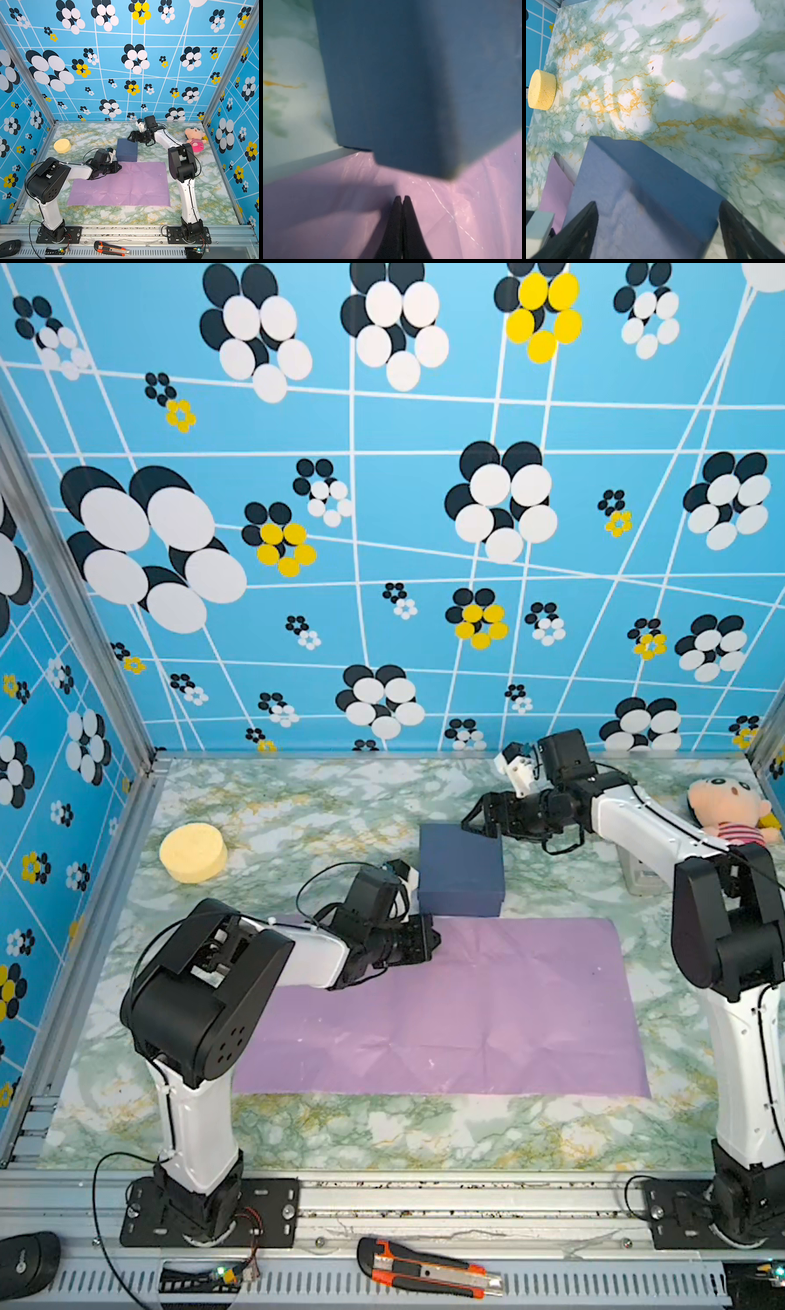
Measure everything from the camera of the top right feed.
Along the gripper's pointing direction, the round yellow sponge at (542, 89) lies ahead of the fingertips by 30.8 cm.
The Euclidean distance from the gripper fingertips to the gift box at (640, 190) is 1.6 cm.
To be in line with the round yellow sponge at (542, 89), the fingertips should slide 29.2 cm left.
